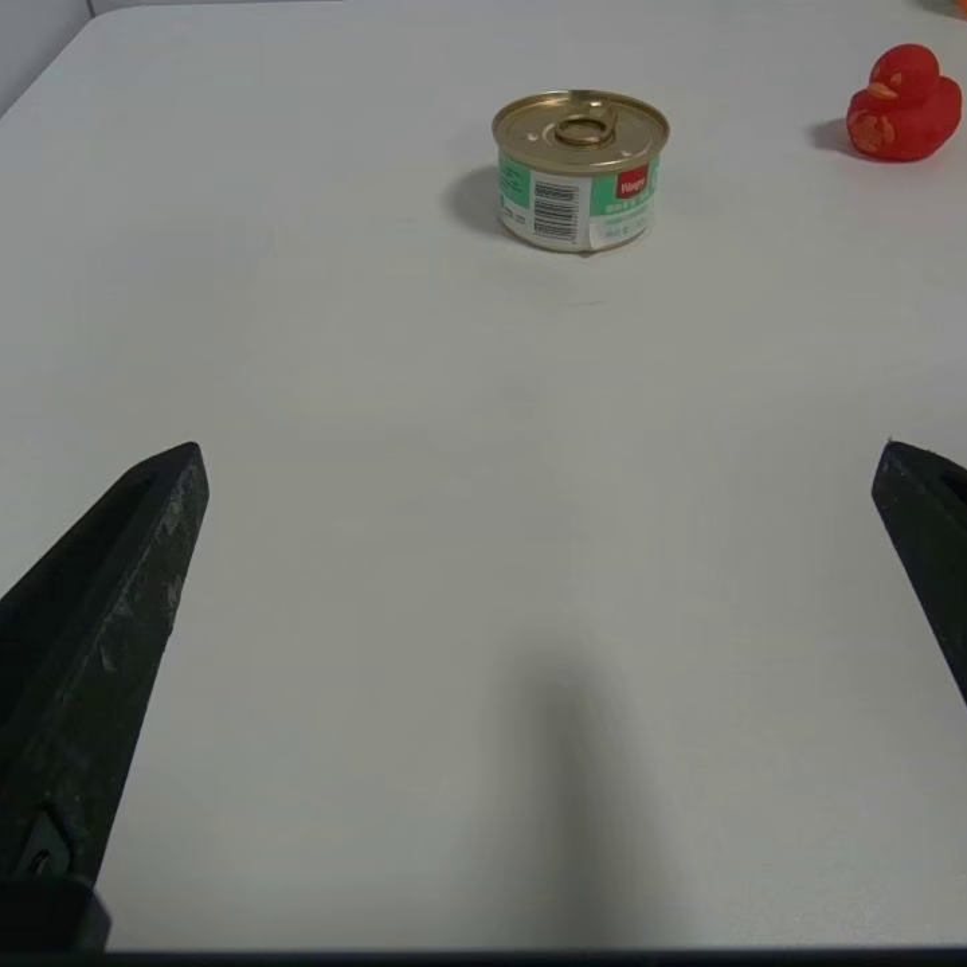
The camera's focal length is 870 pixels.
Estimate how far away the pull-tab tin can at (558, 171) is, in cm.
32.8
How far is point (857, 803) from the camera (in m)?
0.186
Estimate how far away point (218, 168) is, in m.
0.409
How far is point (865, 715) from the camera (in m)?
0.201
